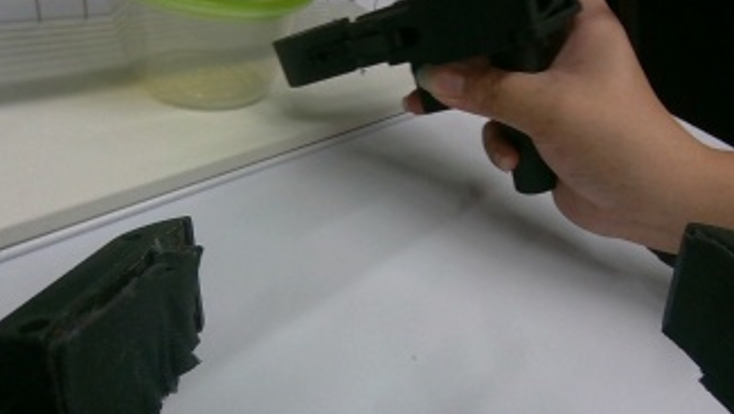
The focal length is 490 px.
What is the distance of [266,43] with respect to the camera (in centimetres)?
25.5

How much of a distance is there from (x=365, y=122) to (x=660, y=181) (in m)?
0.167

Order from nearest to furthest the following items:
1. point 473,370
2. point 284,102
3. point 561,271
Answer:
point 473,370, point 561,271, point 284,102

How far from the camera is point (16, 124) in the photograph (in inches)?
8.52

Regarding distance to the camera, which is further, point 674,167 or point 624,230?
point 624,230

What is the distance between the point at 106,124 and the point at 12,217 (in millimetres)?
68

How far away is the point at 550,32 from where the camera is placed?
0.625ft

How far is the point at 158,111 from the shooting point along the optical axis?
0.250 metres

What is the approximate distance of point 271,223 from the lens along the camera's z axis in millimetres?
229

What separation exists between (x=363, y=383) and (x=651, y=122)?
0.159 m

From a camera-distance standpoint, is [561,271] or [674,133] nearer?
[674,133]

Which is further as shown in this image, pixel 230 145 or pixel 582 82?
pixel 230 145

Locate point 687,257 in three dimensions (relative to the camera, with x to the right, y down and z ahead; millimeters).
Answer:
(56, 9, 82)

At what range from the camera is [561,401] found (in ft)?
0.624

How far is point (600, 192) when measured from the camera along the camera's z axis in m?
0.213

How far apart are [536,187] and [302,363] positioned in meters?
0.144

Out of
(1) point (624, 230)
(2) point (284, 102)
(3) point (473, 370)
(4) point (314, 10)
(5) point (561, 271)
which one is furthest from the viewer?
(4) point (314, 10)

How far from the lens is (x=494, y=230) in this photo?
26.6 cm

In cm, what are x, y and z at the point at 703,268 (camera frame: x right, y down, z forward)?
(5.7, 1.0, 7.9)

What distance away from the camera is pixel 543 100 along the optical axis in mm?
203

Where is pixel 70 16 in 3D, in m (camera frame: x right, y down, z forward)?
(-0.176, -0.113, 0.299)

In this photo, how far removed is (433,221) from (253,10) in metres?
0.137

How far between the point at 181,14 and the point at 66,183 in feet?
0.289
